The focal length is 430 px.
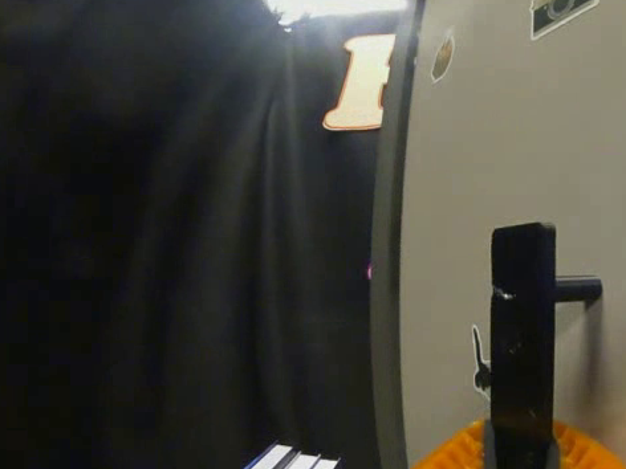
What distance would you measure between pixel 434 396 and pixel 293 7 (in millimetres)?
1151

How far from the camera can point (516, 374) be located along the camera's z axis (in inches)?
4.17

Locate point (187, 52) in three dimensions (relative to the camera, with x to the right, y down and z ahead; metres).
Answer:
(-0.277, -0.365, 0.722)

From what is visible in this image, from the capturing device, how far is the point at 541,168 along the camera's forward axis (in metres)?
0.148

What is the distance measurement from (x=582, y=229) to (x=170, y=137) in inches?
28.96

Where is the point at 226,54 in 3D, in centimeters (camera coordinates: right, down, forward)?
(-22.4, -40.9, 83.0)

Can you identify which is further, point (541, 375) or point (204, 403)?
point (204, 403)

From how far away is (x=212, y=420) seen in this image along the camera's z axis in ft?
2.426

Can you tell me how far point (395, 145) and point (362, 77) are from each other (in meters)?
0.656

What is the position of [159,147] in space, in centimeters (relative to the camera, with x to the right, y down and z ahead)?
(-28.8, -16.1, 71.3)

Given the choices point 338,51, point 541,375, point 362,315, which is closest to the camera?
point 541,375

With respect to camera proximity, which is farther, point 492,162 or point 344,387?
point 344,387

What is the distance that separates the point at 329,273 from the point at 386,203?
22.24 inches

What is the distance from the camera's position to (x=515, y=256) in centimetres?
10.9

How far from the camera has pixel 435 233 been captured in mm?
256

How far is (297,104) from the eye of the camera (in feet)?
3.166

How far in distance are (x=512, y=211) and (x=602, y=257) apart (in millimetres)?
63

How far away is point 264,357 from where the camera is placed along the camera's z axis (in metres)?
0.873

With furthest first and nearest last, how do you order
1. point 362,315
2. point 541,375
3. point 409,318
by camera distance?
point 362,315
point 409,318
point 541,375

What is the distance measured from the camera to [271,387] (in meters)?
0.862

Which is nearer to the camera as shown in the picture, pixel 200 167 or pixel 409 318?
pixel 409 318

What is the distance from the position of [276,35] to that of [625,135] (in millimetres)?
1035

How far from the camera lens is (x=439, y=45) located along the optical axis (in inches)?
11.34
